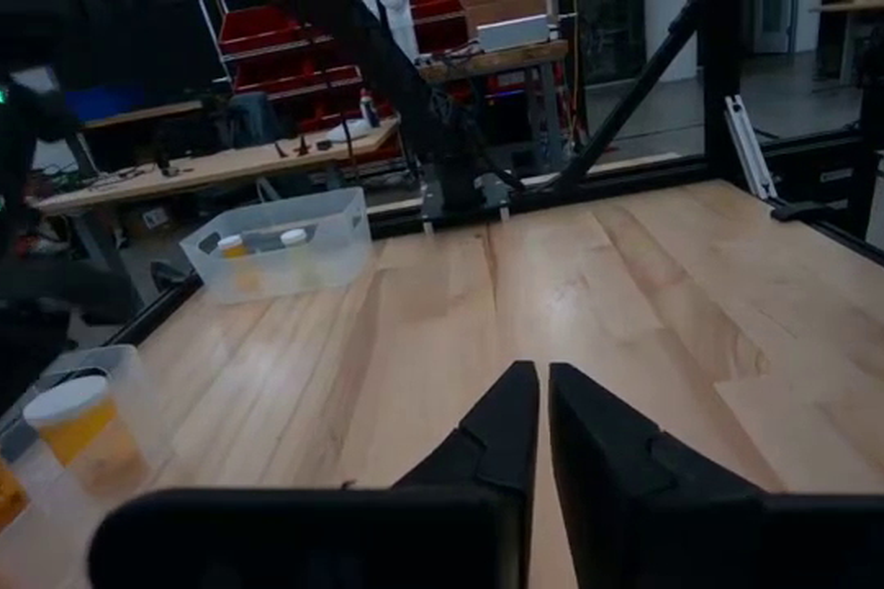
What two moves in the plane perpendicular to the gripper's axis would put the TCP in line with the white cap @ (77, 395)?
left 10.9 in / down 4.4 in
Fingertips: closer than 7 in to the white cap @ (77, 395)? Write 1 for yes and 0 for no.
0
